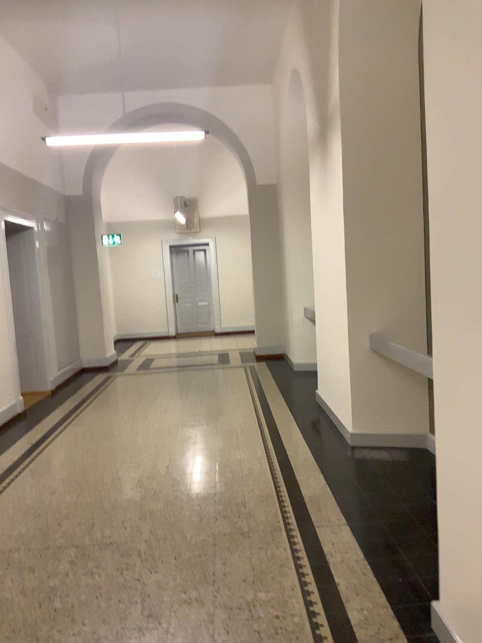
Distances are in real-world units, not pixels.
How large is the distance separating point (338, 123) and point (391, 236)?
3.45 ft

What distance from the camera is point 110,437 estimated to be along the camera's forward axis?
4773 millimetres

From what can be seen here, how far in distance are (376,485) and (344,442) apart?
32.6 inches

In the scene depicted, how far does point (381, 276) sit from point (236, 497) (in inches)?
83.6

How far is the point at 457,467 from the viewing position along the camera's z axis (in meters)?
2.00

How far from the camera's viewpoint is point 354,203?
444cm

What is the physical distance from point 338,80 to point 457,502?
11.9 feet

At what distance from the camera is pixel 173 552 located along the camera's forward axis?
2953mm

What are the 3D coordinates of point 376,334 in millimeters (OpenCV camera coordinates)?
(1150, 165, 4492)

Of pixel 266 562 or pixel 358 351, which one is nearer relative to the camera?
pixel 266 562

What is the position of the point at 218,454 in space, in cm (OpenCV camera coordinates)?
(-18, 115, 438)

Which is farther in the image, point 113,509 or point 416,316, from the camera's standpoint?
point 416,316

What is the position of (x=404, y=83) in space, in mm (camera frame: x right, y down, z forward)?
(1287, -1814, 4184)

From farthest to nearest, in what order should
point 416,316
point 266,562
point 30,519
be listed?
point 416,316 > point 30,519 > point 266,562

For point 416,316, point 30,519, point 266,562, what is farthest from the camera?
point 416,316

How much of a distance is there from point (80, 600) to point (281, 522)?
122 cm

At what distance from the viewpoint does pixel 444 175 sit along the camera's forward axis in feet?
6.19

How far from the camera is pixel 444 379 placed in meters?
2.05

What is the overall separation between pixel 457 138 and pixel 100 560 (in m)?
2.70

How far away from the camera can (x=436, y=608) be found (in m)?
2.07

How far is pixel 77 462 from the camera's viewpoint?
430 cm

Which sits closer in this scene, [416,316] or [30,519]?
[30,519]

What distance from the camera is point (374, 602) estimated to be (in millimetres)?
2383
